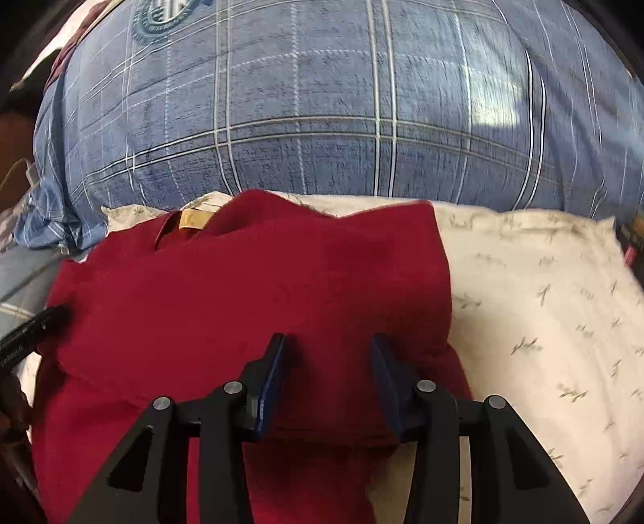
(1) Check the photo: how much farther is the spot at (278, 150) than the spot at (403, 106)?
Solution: Around 41 mm
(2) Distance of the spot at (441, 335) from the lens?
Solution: Around 116 mm
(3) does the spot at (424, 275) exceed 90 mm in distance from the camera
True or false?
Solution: True
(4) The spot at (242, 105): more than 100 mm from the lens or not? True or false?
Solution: True
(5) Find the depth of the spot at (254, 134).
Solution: Around 202 mm
